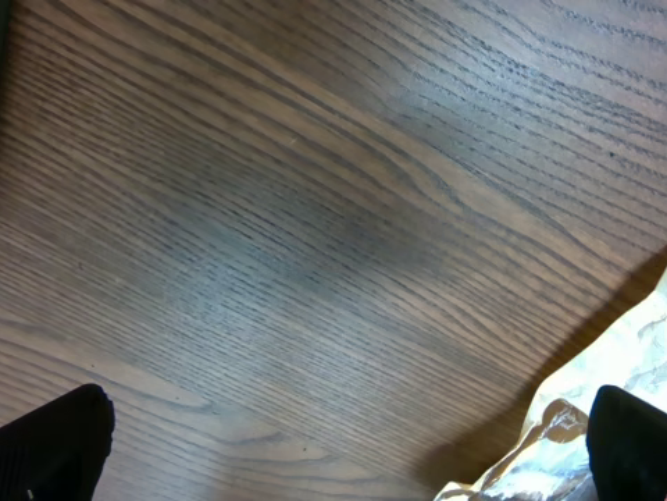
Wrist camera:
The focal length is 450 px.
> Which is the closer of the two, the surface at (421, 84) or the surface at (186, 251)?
The surface at (421, 84).
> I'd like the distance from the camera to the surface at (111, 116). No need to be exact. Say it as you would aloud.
One hundred seventy-nine millimetres.
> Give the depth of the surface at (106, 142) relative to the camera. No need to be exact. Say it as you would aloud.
One hundred eighty-three millimetres.
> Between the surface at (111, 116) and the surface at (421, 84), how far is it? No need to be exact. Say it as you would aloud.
One hundred twenty-one millimetres.
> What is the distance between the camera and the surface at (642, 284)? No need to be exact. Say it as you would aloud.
One hundred ninety-two millimetres.
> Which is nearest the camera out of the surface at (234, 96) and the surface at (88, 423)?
The surface at (88, 423).
